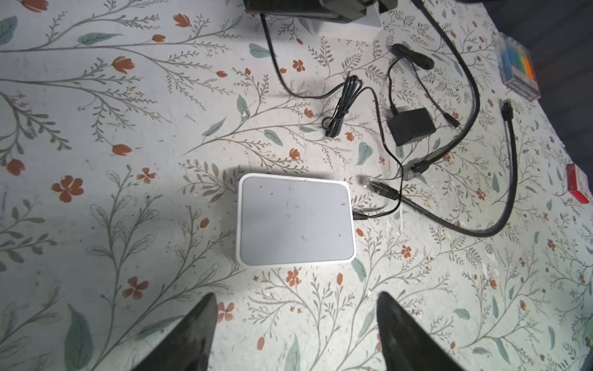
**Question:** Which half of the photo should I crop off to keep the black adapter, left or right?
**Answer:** Left.

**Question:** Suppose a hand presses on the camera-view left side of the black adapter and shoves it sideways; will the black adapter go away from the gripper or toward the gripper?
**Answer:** Away from the gripper.

